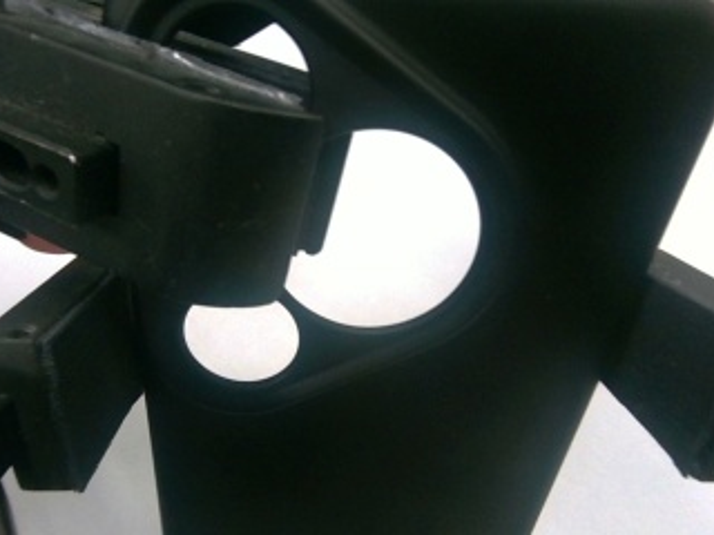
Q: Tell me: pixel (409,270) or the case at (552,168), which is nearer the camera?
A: case at (552,168)
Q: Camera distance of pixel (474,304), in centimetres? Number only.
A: 7.8
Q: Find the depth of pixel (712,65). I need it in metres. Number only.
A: 0.064
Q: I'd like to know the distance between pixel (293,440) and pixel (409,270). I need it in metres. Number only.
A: 0.176
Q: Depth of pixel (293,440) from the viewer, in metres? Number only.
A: 0.088
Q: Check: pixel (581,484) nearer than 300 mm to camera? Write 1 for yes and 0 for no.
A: 1
